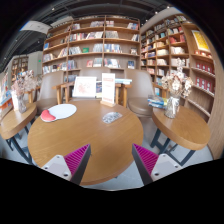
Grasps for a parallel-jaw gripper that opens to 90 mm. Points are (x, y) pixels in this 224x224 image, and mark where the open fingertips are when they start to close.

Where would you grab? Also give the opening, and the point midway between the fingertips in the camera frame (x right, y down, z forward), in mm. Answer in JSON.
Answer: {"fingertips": [[101, 117], [113, 123]], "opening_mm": 85, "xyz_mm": [-24, 43, 431]}

